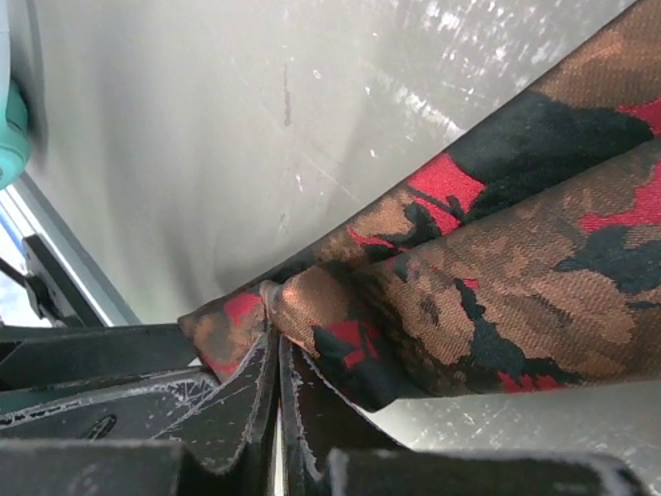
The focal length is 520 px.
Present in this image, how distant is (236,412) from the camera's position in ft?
0.283

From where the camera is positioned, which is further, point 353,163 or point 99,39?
point 99,39

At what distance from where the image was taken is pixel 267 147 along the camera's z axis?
14.2cm

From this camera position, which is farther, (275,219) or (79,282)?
(79,282)

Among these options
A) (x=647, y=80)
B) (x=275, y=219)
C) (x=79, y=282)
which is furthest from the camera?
(x=79, y=282)

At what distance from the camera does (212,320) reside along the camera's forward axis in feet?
0.552

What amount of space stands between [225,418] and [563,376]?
2.16 inches

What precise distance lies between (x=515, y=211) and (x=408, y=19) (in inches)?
1.63

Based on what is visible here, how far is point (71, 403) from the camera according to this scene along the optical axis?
149 mm

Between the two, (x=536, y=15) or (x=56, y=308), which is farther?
(x=56, y=308)

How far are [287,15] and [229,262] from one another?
85 mm

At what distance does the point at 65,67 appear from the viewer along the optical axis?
218 mm

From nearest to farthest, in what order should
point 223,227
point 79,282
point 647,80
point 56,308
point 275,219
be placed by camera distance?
1. point 647,80
2. point 275,219
3. point 223,227
4. point 79,282
5. point 56,308

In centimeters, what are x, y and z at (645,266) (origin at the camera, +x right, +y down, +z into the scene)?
(4.1, 0.2, 7.1)

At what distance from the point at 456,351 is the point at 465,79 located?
0.050m

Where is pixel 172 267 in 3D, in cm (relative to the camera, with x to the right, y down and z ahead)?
(-6.6, 0.8, 21.4)

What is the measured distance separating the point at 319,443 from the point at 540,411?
0.058m

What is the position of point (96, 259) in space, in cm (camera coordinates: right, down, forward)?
(-13.0, 0.6, 28.1)

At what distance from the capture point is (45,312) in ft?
1.133

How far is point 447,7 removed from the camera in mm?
94

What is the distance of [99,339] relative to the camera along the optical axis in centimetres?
19.2

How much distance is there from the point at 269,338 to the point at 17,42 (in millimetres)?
218

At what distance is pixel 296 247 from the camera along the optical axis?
0.487 ft
